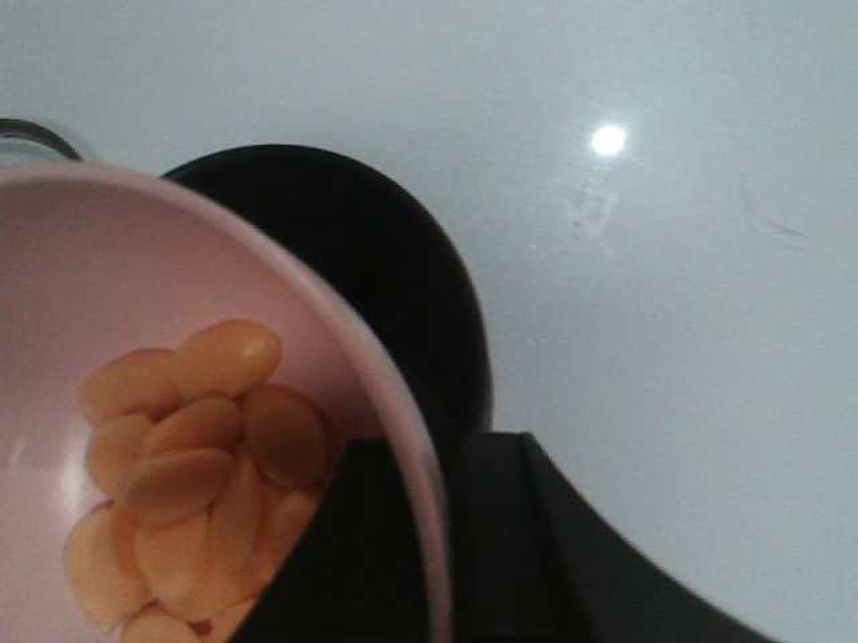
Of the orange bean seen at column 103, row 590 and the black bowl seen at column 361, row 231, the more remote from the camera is the black bowl.
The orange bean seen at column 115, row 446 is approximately 1cm in width.
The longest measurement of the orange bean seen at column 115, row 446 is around 2cm.
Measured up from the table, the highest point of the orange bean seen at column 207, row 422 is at 16cm.
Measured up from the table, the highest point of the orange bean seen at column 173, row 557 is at 15cm.
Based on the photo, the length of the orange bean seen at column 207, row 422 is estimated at 2cm.
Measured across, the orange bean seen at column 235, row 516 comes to 1cm.
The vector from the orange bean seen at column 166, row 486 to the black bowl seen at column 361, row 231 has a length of 16cm.
